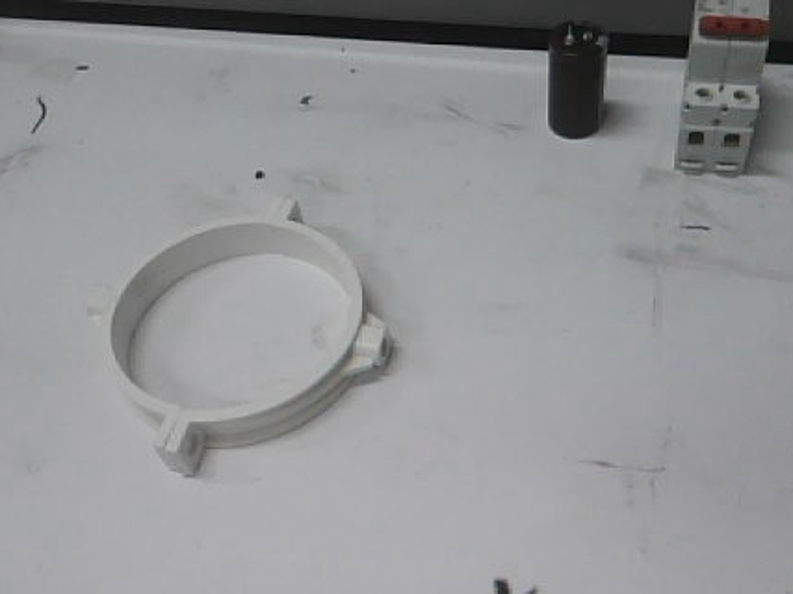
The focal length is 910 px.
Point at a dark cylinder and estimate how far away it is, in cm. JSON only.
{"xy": [576, 45], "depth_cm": 46.0}
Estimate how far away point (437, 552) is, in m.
0.366
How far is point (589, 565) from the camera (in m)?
0.359
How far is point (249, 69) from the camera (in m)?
0.548
